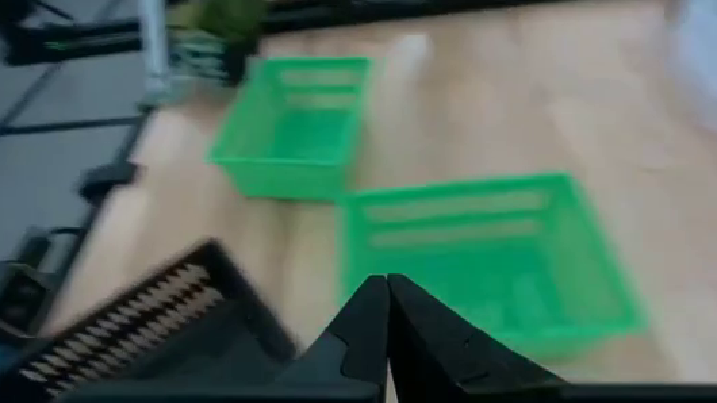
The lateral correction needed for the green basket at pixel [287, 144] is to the left.
